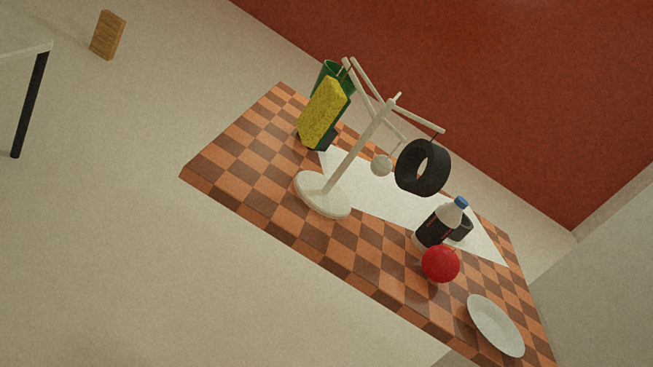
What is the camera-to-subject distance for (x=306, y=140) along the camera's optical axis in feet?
2.276

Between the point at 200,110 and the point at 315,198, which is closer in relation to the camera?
the point at 315,198

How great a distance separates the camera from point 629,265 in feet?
3.861

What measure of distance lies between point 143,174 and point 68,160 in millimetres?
271

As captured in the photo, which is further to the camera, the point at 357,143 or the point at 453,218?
the point at 453,218

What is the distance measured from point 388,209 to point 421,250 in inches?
5.13

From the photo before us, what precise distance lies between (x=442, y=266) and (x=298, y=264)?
1099mm

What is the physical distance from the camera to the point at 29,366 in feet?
3.468

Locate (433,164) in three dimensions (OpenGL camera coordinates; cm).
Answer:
(20.1, 3.6, -82.7)

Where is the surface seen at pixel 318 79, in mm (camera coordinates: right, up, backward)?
(-17, 214, -902)

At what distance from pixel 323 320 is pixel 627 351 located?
39.84 inches

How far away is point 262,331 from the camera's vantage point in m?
1.522

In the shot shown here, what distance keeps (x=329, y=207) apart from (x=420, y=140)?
22.6cm

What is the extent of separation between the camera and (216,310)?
58.28 inches

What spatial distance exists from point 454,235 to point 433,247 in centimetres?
24.2

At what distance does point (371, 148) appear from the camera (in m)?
1.307

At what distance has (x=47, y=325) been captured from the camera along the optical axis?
1.150 meters

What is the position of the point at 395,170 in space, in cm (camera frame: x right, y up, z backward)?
(14.4, 2.7, -91.5)

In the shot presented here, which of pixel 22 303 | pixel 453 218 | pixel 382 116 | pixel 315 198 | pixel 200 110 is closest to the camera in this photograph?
pixel 382 116

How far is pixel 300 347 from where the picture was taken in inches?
61.50

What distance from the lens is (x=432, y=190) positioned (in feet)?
2.805

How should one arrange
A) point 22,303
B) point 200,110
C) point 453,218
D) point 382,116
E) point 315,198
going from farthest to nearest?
1. point 200,110
2. point 22,303
3. point 453,218
4. point 315,198
5. point 382,116

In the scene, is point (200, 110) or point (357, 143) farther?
point (200, 110)
